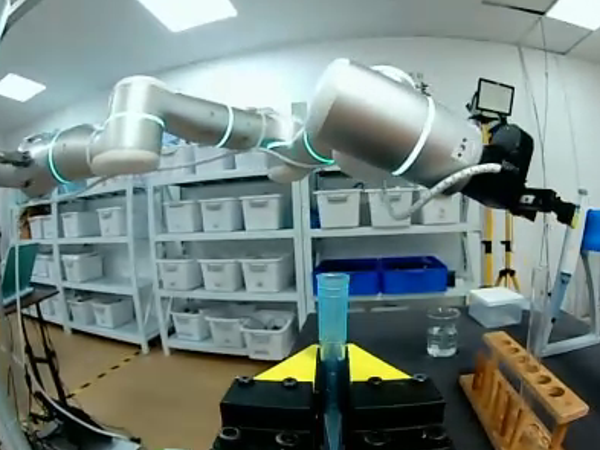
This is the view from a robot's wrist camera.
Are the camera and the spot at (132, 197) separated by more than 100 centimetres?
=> Yes.
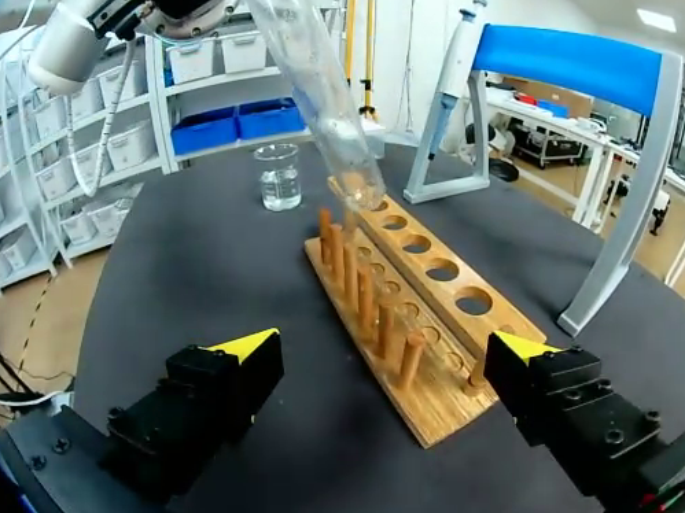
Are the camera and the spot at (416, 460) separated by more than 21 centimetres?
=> No.
